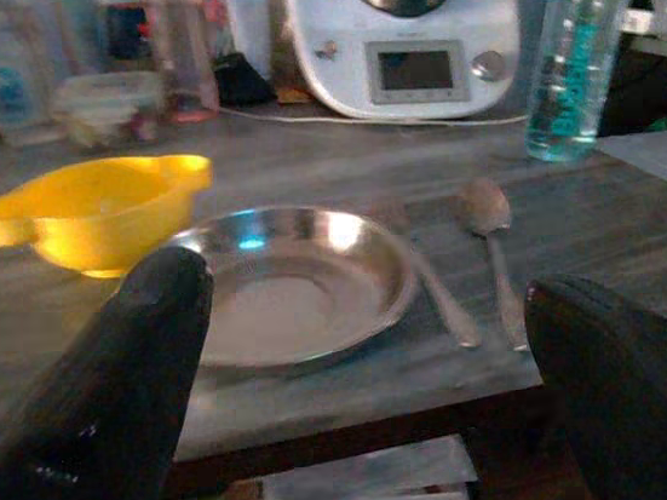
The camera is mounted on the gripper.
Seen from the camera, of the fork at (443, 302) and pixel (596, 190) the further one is pixel (596, 190).
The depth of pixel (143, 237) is 29.7cm.
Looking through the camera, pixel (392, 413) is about 23.7cm away.
